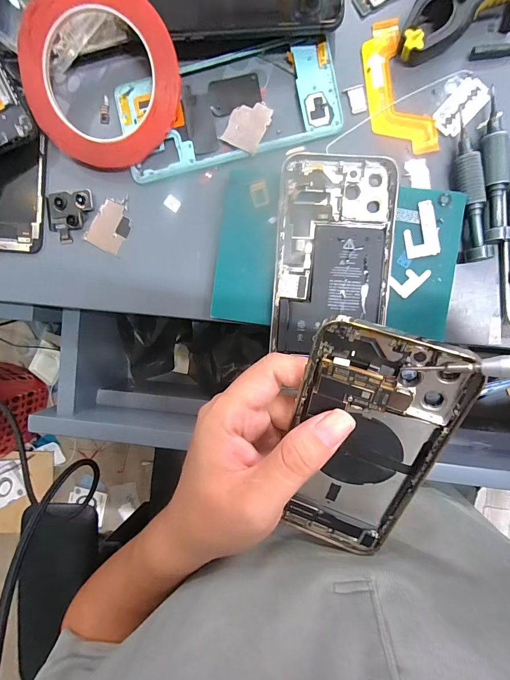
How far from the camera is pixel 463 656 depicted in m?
0.166

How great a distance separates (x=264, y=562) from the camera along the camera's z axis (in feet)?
0.729

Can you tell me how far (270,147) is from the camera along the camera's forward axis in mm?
249

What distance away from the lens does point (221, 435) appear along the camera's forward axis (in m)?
0.184

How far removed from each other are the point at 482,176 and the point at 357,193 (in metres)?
0.088

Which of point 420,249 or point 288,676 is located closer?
point 288,676

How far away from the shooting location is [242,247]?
0.242 m

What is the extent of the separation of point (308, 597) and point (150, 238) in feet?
0.867

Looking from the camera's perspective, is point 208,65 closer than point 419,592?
No

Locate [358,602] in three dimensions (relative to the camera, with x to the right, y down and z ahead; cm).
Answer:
(5.8, 14.7, 18.9)

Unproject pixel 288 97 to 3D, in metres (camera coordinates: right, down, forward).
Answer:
(0.025, -0.179, 0.248)

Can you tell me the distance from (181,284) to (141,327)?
7.4 cm

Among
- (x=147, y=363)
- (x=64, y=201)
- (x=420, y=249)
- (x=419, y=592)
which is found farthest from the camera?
(x=147, y=363)

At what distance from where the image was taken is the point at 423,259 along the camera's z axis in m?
0.233

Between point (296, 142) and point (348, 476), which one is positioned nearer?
point (348, 476)

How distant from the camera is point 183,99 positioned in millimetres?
250

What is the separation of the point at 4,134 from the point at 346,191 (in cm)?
25.1

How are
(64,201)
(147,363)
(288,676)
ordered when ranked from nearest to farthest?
(288,676) → (64,201) → (147,363)

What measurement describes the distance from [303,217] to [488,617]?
25.9 centimetres

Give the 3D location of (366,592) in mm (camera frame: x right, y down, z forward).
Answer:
(64, 145, 193)

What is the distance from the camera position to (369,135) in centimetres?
24.7

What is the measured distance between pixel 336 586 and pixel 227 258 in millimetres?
221

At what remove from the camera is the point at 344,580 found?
20.2 cm
